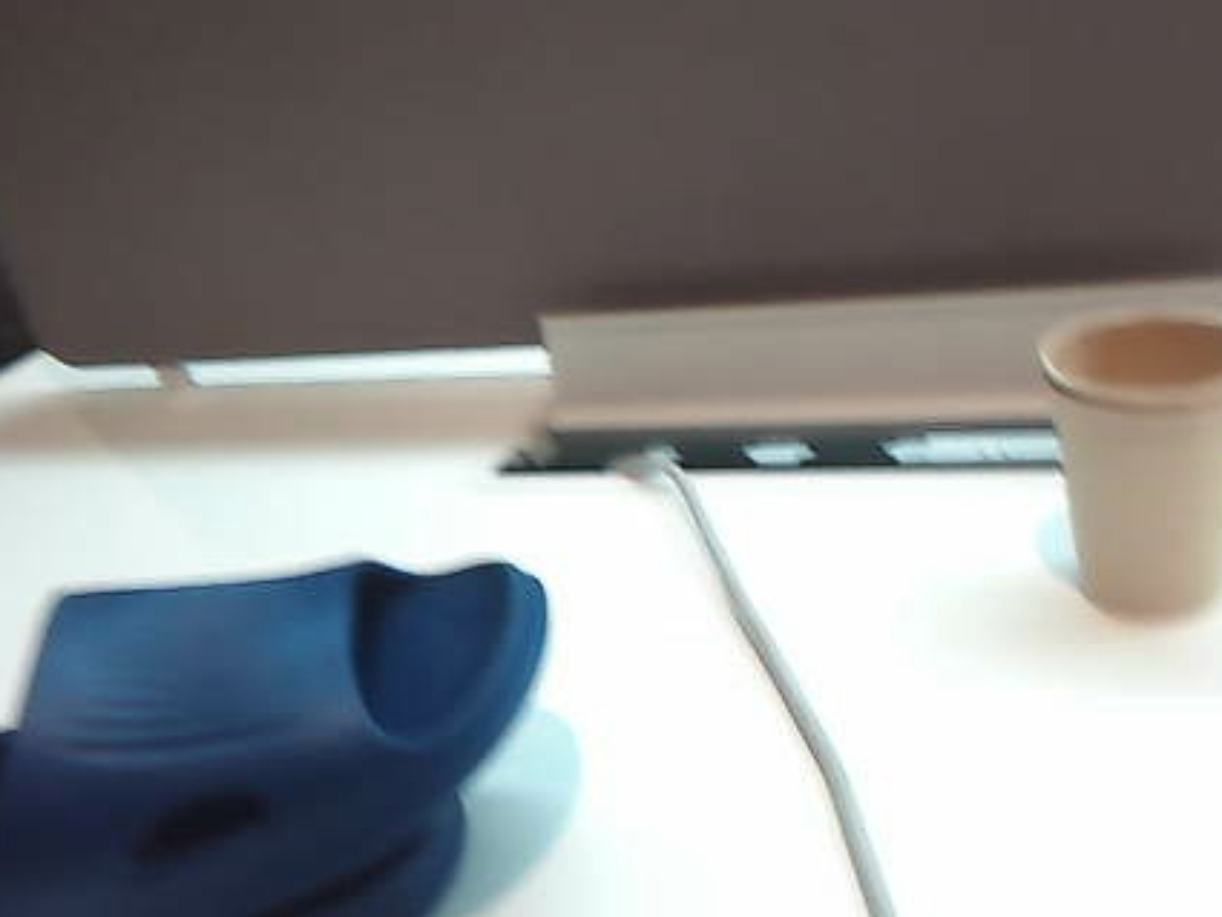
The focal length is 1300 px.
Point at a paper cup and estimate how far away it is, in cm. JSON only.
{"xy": [1163, 559], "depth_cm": 47.9}
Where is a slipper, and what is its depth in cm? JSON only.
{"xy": [217, 812], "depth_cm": 36.0}
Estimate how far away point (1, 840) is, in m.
0.35
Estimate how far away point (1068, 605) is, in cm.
51.0
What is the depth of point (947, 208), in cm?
68.9
